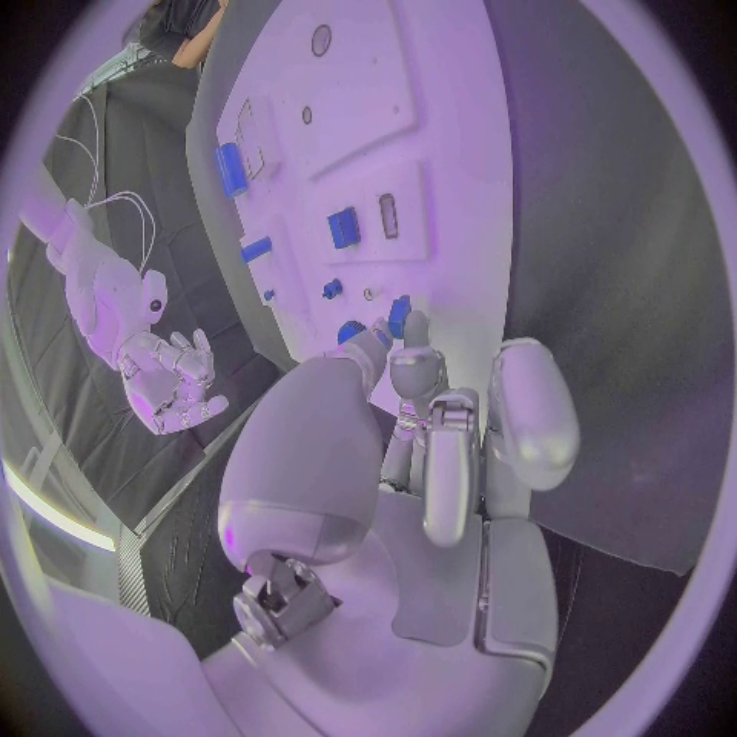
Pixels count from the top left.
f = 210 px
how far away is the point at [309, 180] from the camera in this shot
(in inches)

6.0

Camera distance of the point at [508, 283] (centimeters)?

10.4

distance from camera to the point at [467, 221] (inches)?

4.0

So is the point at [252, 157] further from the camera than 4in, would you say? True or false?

True

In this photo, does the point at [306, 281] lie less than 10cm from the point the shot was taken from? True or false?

False

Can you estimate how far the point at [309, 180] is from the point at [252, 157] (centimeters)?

9.1

